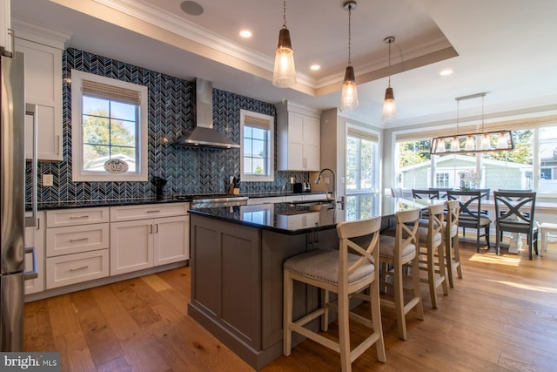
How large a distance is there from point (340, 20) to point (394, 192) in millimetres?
4068

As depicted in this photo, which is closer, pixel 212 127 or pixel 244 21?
pixel 244 21

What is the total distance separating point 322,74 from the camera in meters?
4.22

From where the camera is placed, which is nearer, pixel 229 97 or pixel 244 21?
pixel 244 21

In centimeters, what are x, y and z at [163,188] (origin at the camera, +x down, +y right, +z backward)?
(3, -152, -354)

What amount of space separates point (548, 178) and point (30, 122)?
749cm

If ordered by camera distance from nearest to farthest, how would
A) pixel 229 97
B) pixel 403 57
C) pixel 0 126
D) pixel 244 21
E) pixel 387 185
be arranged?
pixel 0 126
pixel 244 21
pixel 403 57
pixel 229 97
pixel 387 185

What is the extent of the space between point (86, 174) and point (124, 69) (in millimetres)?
1346

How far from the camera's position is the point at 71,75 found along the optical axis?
290cm

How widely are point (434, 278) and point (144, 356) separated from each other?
2.37 metres

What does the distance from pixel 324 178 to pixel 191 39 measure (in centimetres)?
356

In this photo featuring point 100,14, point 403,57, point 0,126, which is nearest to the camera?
point 0,126

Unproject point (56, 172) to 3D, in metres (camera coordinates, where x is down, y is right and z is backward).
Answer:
(-0.15, -2.34, -2.83)

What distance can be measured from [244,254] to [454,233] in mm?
2331

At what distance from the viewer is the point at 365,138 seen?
20.3 ft

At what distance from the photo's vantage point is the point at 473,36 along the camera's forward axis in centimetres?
266

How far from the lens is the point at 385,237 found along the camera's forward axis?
2279 millimetres

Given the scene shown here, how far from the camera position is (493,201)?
433cm

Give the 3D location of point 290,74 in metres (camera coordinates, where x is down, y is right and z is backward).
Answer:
(-0.77, 0.08, -1.87)

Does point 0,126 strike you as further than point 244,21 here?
No

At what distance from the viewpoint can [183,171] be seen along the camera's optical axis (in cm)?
379

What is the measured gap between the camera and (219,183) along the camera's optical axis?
423cm

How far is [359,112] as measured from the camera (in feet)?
18.2
